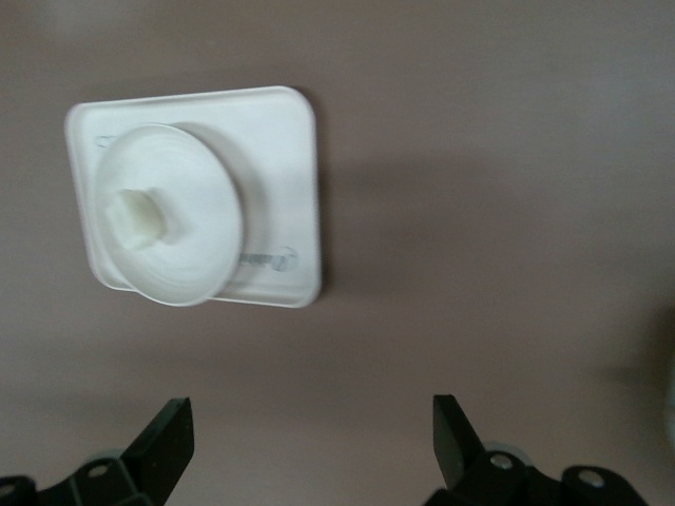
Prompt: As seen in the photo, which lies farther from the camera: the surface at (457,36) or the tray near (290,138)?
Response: The tray near (290,138)

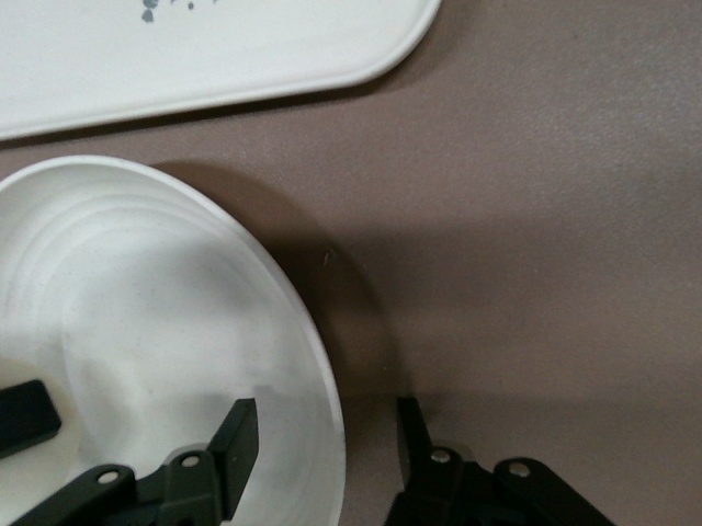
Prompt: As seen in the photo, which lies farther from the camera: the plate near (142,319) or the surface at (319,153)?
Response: The plate near (142,319)

